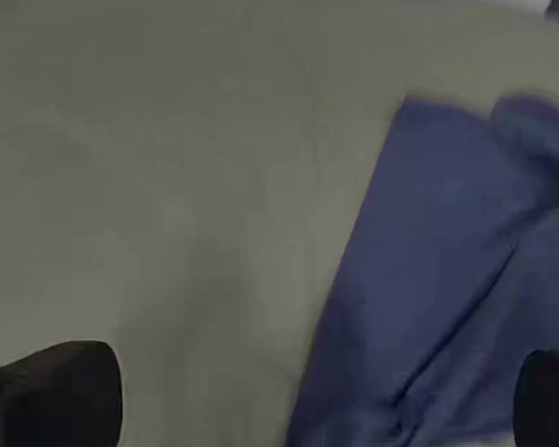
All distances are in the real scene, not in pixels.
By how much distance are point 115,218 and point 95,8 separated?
0.422m

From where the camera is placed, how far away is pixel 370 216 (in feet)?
1.039

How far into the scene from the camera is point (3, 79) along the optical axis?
38.0 cm

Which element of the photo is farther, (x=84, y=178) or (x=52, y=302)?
(x=84, y=178)

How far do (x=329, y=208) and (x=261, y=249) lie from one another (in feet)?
0.225

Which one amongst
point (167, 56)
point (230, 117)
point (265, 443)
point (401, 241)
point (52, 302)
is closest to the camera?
point (265, 443)

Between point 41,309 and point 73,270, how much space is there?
3.6 centimetres

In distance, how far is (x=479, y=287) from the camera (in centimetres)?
27.8

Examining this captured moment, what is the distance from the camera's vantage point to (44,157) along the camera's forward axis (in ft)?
1.043

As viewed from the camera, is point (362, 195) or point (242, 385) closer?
point (242, 385)

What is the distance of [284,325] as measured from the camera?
0.254 metres

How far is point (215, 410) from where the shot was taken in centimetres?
21.7

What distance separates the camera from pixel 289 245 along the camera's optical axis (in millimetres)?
294

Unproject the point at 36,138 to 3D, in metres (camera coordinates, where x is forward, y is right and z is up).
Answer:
(0.330, -0.229, 0.072)

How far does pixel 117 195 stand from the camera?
0.996ft

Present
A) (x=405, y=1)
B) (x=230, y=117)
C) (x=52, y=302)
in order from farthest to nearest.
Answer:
(x=405, y=1)
(x=230, y=117)
(x=52, y=302)

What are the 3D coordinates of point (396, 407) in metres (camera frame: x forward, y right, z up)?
(0.227, 0.068, -0.116)

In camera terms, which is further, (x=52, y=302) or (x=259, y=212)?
(x=259, y=212)

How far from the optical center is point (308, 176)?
0.339m

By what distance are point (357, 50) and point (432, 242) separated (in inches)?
12.98

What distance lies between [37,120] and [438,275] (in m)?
0.387

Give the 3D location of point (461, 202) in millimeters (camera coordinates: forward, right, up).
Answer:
(328, 159, 16)

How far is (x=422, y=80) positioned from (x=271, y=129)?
24.5cm
